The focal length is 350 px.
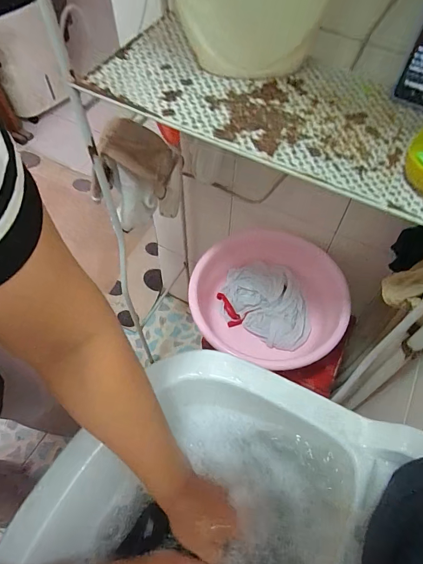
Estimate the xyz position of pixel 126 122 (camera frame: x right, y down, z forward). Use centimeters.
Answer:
(-14.0, -25.9, 65.5)

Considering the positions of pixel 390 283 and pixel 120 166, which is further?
pixel 120 166

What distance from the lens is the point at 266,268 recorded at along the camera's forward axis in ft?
2.98

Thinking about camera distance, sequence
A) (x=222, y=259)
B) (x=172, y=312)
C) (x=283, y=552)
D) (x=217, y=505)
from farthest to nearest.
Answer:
(x=172, y=312)
(x=222, y=259)
(x=217, y=505)
(x=283, y=552)

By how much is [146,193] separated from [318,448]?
539 millimetres

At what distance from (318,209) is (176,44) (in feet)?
1.33

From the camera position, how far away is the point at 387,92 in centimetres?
56.5

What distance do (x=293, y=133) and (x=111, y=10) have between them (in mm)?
569

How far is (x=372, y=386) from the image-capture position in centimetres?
71.0

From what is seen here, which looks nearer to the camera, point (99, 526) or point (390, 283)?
point (99, 526)

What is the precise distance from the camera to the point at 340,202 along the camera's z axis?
0.77m

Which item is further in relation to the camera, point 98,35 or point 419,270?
point 98,35

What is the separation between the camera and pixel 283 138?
47.4 cm

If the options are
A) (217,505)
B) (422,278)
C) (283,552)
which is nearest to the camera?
(283,552)

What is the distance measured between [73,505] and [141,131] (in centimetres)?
57.5

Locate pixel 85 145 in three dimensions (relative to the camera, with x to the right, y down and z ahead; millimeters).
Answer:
(-193, -204, 602)

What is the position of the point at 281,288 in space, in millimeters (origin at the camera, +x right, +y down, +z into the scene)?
(182, 24, 895)

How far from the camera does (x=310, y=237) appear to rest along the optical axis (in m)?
0.87

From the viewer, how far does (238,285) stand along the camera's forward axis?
0.90 meters

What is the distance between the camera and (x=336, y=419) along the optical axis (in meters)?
0.37

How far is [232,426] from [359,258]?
59.9 cm

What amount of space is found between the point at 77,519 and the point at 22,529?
0.166ft

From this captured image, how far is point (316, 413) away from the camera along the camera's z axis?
0.38 meters
